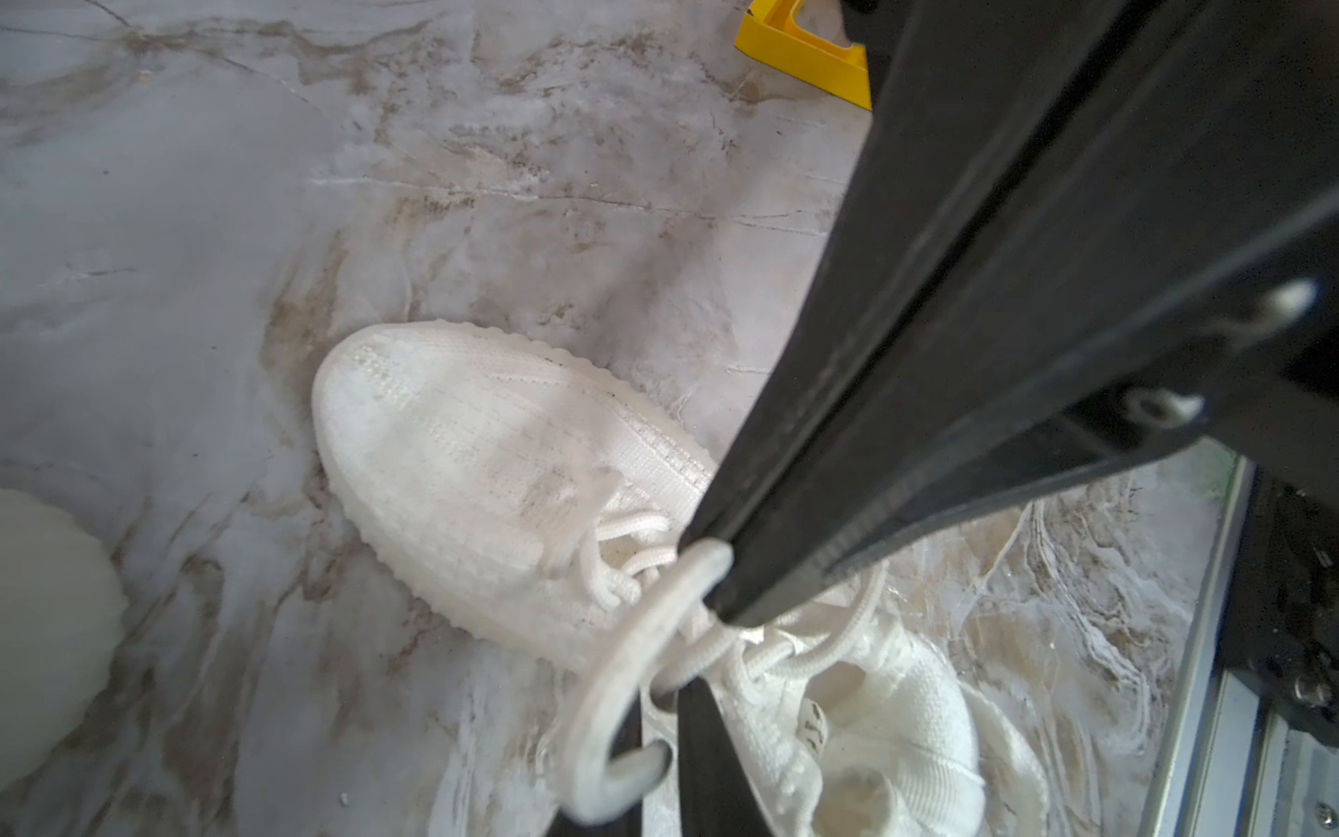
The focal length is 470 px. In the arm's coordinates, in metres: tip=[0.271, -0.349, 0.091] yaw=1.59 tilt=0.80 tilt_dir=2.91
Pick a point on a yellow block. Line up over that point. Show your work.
Yellow block: pixel (788, 47)
Spot straight below the gripper: (609, 654)
Offset right in the image ≈ 0.082 m
Offset up in the image ≈ 0.268 m
Image right, in the arm's axes = (cos(yaw), sin(yaw)) = (cos(1.59), sin(1.59)) = (-0.019, 1.000)
Image up, in the arm's axes = (-sin(yaw), cos(yaw)) = (-1.000, -0.019)
Move = offset right × image right + offset up × image up = 0.082 × (-0.019, 1.000) + 0.268 × (-1.000, -0.019) = (-0.270, 0.077) m
New position = tip + move = (0.271, -0.349) + (-0.270, 0.077) = (0.001, -0.272) m
Length of the move = √((-0.270)² + 0.077²) = 0.281 m
Lined up to begin with (within 0.02 m)? 0.281 ≥ 0.02, so no
